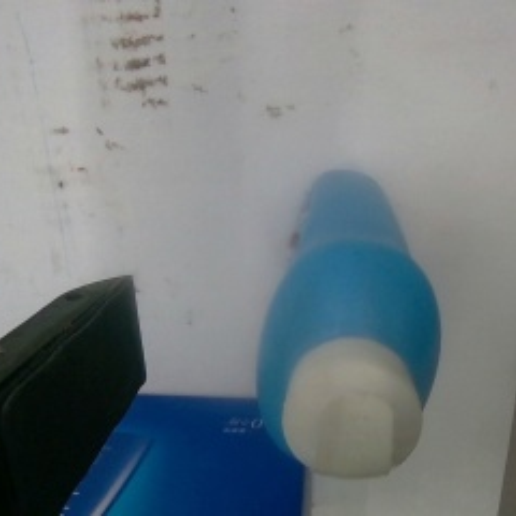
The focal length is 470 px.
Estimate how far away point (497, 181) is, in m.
0.275
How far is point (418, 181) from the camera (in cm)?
27.6
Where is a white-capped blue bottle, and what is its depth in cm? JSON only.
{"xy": [351, 323], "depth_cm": 11.7}
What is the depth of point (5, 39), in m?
0.258
